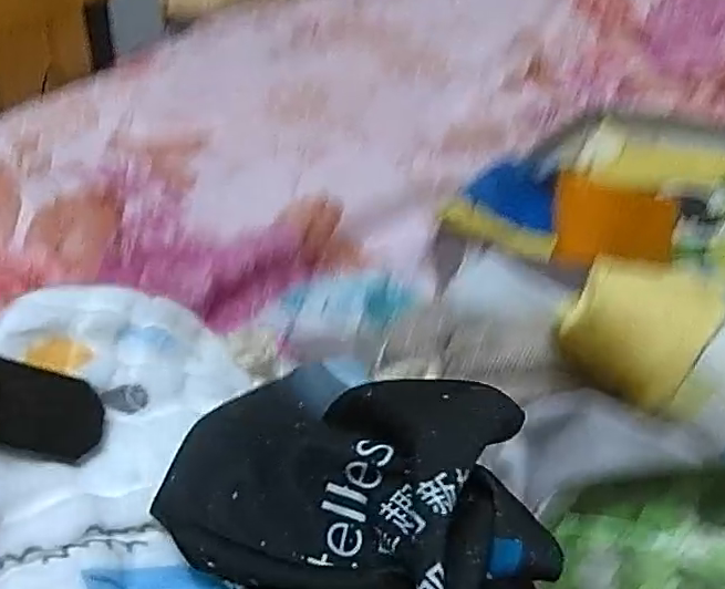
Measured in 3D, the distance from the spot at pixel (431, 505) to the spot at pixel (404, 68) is 526 millimeters.
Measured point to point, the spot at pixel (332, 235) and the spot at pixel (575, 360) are 217 millimeters apart.
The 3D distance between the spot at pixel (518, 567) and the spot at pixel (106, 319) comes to 119 millimeters.
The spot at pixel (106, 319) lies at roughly 197 millimeters from the camera.
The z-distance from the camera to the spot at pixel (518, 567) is 128 millimeters.
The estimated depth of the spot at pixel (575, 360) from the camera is 233 millimeters.
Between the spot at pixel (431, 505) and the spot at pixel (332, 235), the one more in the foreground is the spot at pixel (431, 505).
